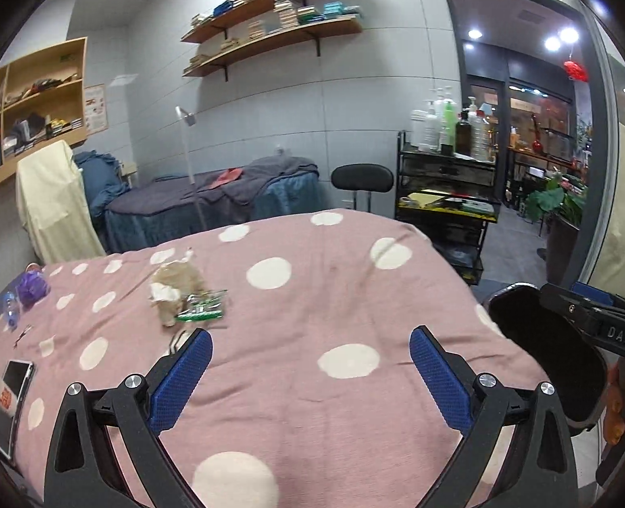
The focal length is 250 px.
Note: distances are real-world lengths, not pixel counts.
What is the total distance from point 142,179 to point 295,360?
2.883 m

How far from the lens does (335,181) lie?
3.880 feet

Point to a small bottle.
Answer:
(11, 308)

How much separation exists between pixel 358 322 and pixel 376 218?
0.252 m

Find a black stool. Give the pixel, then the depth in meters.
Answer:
(361, 178), 1.105 meters

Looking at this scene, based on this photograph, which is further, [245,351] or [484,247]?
[484,247]

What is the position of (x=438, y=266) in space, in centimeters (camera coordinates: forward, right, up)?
(33.6, 18.8, -1.8)

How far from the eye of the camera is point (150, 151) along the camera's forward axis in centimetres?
196.9

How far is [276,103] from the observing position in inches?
50.19

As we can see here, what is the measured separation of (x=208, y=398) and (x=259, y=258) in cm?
25.9

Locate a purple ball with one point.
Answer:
(31, 287)

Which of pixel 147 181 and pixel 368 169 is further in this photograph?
pixel 147 181

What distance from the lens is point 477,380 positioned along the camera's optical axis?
6.1 centimetres

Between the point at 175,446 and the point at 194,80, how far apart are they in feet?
6.881

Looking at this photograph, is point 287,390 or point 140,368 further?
point 140,368

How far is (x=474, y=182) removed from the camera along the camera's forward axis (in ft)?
2.141

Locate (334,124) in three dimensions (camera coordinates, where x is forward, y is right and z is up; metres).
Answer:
(1.211, 0.117, 0.705)

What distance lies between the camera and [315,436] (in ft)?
0.499

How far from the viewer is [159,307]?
289 millimetres

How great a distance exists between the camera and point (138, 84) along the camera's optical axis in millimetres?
1630

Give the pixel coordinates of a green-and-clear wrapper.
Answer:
(202, 306)

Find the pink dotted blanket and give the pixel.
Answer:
[311,312]

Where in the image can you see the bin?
(553, 352)
